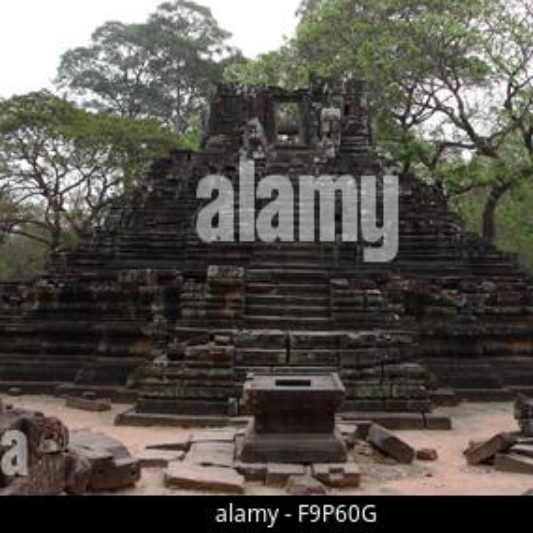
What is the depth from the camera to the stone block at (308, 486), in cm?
679.7
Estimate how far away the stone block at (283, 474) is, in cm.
719.9
